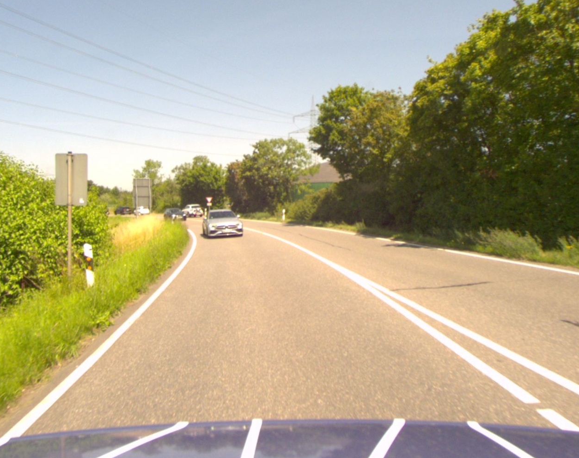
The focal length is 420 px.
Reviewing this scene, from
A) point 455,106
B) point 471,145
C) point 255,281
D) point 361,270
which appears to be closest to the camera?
point 255,281

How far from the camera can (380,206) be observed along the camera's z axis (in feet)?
77.2

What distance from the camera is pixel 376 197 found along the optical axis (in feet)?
78.5

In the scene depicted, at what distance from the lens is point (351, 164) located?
1072 inches

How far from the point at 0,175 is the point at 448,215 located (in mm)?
14554

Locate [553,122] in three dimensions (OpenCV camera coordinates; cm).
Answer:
(676, -276, 1127)

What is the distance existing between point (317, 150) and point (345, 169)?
2.55 meters

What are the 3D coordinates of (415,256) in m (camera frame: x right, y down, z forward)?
(3.54, 0.77, 12.31)

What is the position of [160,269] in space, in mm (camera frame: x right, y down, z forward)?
(-3252, 987, 10317)

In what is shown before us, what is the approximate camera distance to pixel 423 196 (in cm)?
1944

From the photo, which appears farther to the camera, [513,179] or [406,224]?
[406,224]

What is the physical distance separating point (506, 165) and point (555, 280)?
6.18 m

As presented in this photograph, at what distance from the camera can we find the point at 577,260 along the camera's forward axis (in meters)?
9.43

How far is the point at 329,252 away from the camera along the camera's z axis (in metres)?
14.0

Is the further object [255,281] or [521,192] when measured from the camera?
[521,192]

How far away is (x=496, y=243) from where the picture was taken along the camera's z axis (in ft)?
36.0

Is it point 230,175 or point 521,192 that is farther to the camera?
point 230,175

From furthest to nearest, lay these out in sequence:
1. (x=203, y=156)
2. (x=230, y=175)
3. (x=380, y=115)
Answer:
(x=203, y=156) → (x=230, y=175) → (x=380, y=115)

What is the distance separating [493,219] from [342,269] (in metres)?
6.83

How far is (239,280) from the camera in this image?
953cm

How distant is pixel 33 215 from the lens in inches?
345

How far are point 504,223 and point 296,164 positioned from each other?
2799cm

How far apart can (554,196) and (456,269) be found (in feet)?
14.2
